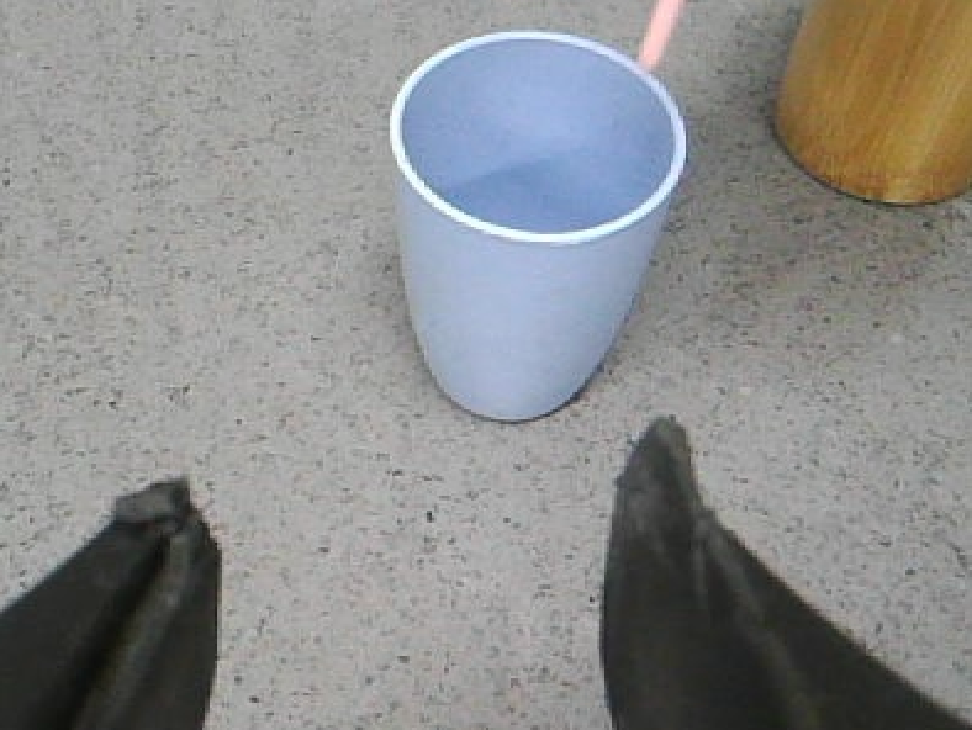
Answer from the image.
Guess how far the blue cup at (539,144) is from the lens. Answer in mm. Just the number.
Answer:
367
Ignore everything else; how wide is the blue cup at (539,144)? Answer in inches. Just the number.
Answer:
2.7
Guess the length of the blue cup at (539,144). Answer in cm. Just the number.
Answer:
11.2
